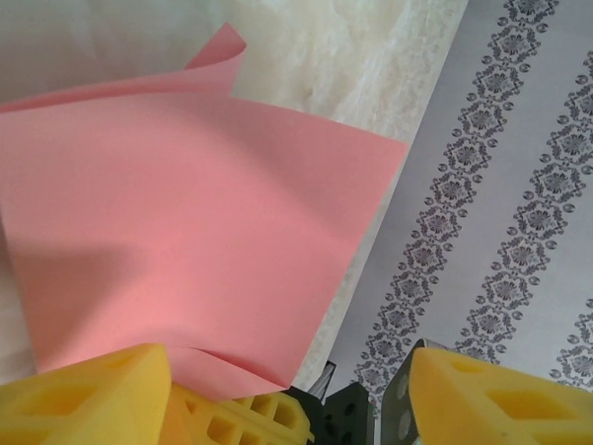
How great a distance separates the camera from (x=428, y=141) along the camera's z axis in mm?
651

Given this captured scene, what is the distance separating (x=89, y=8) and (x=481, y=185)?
0.64 metres

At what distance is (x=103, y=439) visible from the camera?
62 millimetres

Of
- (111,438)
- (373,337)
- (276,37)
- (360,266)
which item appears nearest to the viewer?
(111,438)

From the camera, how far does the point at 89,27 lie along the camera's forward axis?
0.314ft

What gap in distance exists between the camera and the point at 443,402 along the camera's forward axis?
0.250ft

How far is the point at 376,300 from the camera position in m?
0.69

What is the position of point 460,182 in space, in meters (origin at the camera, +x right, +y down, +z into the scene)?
(0.267, -0.066, 0.637)

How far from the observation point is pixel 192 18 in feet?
0.41

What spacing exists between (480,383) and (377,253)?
2.054ft

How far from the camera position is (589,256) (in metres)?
0.58

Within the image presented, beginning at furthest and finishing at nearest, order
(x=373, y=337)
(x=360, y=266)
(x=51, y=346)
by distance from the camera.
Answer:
(x=373, y=337) > (x=360, y=266) > (x=51, y=346)

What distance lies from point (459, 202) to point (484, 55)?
23.5 cm

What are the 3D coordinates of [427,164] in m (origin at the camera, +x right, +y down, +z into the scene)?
(0.219, -0.097, 0.653)

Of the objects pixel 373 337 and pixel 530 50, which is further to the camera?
pixel 373 337

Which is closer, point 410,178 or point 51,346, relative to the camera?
point 51,346

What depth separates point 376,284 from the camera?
2.269 ft

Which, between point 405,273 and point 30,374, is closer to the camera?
point 30,374

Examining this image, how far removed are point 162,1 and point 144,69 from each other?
20 millimetres

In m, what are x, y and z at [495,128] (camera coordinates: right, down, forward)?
(0.315, -0.148, 0.616)

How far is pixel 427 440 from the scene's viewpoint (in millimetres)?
85

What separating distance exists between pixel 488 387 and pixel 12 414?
80mm

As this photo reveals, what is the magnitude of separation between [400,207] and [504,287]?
0.677ft
